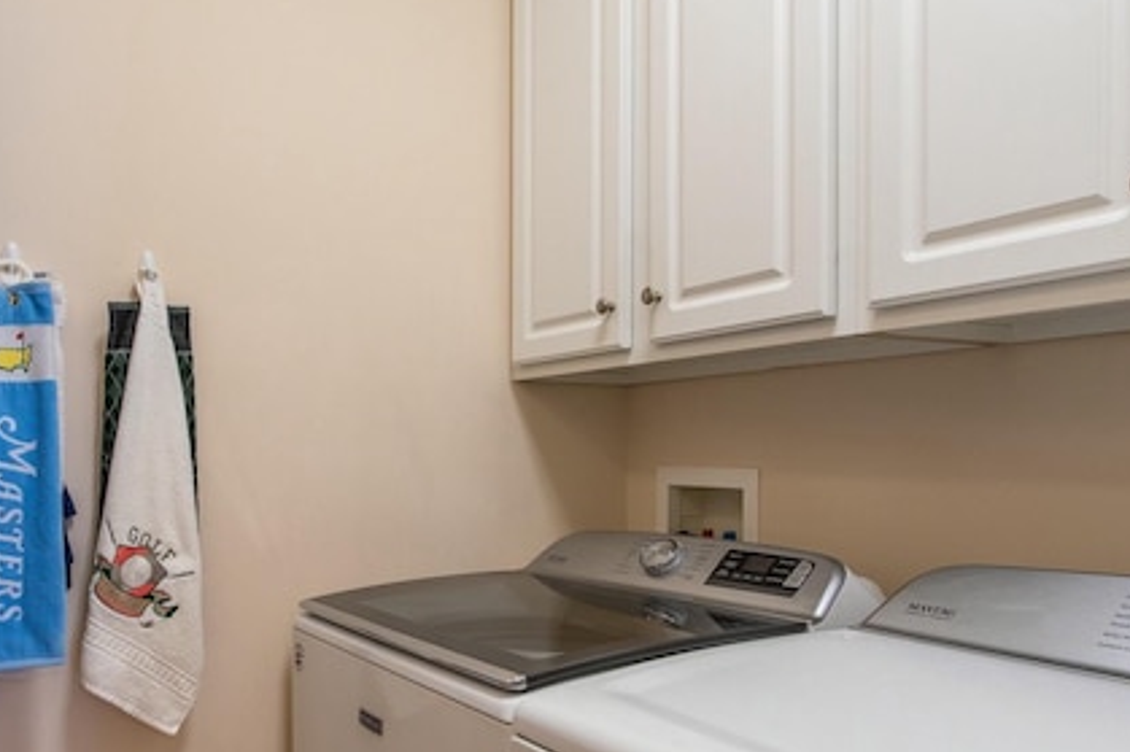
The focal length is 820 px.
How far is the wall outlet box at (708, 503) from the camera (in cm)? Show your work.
Opposite edges: (656, 503), (758, 503)
Actual size ≈ 21.7 cm
Apparent size = 758 - 656 = 102 px
Depth = focal length * actual size / apparent size = 820 * 21.7 / 102 = 174.5 cm
